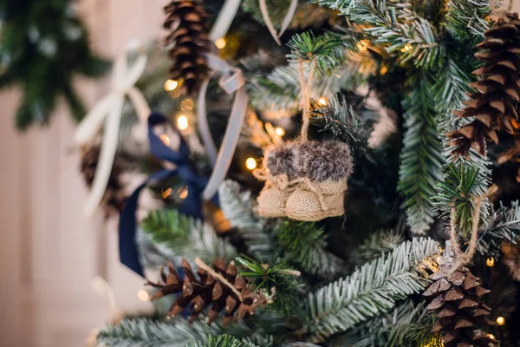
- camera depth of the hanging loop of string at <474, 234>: 50.2cm.
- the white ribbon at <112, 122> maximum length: 17.3cm.
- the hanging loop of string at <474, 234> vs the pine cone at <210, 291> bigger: The pine cone.
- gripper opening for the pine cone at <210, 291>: 5.2cm.
